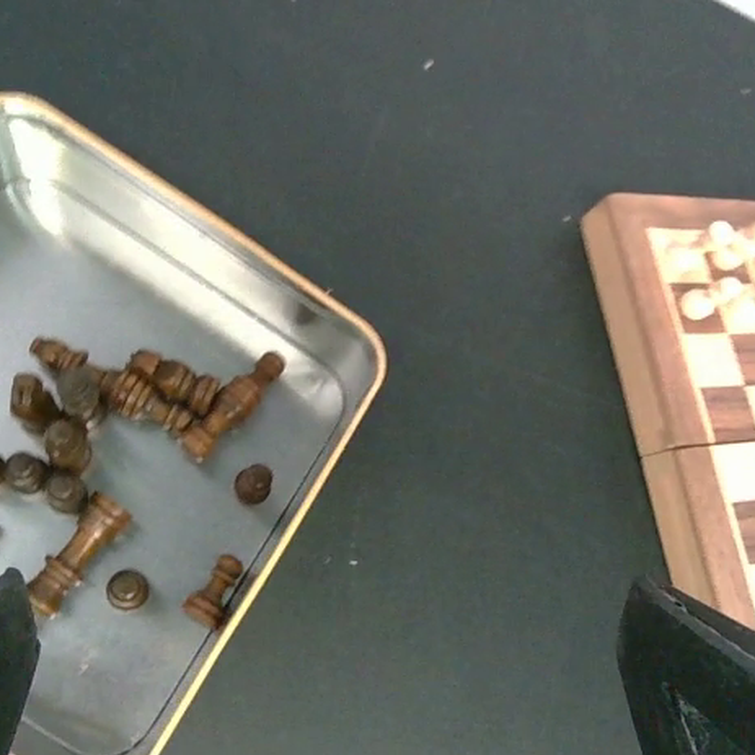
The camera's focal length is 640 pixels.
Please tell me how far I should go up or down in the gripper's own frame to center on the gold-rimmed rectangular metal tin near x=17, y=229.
up: 0.7 inches

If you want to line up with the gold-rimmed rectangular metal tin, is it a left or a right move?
left

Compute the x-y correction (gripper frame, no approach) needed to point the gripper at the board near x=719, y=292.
right: 8.0 inches and down: 1.0 inches

